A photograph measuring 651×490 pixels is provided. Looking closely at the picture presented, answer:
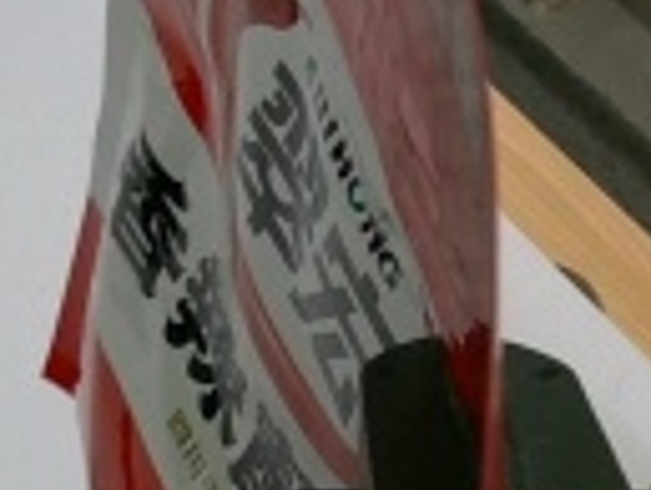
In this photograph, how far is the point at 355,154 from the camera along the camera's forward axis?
0.375ft

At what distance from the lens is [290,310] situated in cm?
14.3

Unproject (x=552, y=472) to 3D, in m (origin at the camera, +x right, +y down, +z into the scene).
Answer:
(0.018, 0.018, 0.083)

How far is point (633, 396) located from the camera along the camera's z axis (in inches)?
19.87

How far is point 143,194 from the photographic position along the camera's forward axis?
181 mm

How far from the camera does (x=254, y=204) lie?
0.148 meters

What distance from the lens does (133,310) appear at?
7.51 inches

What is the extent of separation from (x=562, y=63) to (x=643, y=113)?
0.467 feet

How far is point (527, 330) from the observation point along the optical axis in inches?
20.14

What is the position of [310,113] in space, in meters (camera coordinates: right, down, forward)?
(-0.001, -0.014, 0.124)

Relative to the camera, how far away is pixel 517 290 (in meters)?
0.526

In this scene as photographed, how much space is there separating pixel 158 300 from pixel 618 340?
383 mm

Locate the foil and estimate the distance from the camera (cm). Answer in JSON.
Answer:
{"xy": [305, 209], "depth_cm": 13.1}

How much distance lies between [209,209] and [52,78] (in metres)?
0.387

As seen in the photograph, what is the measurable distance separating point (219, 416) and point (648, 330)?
0.431 meters
